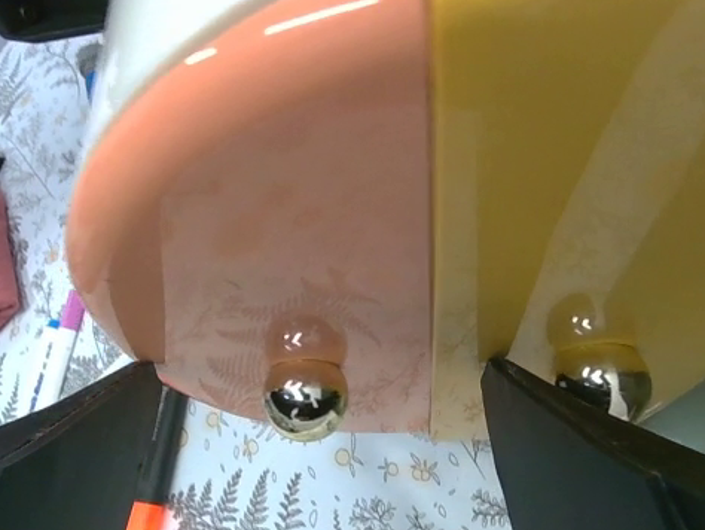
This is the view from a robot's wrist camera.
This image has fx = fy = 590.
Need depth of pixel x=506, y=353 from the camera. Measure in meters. 0.143 meters
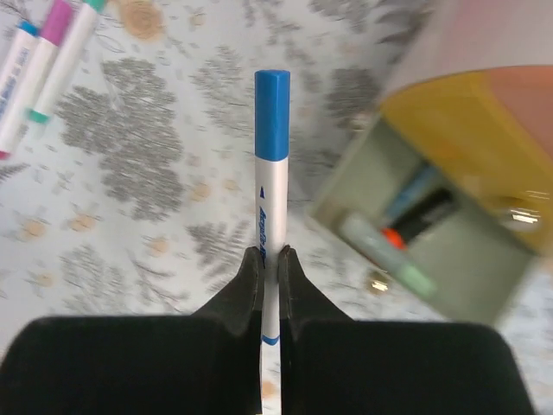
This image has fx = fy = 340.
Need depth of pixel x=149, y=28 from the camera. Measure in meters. 0.264 meters
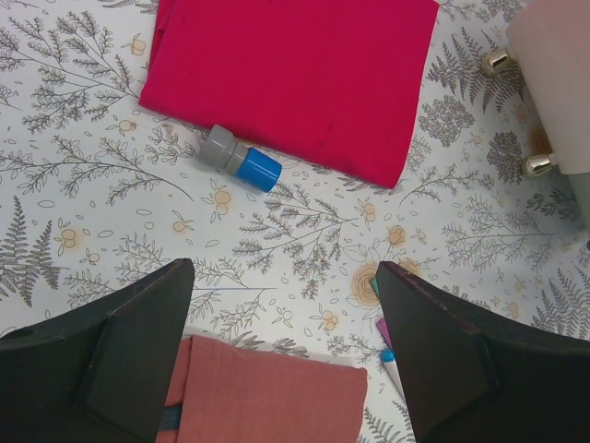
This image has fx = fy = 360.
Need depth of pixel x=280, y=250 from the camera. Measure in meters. 0.313 meters
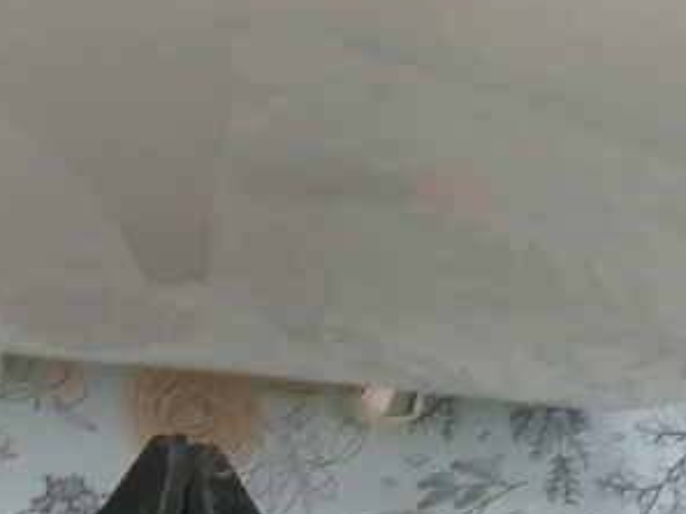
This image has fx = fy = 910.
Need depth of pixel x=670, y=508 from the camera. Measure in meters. 0.329 meters
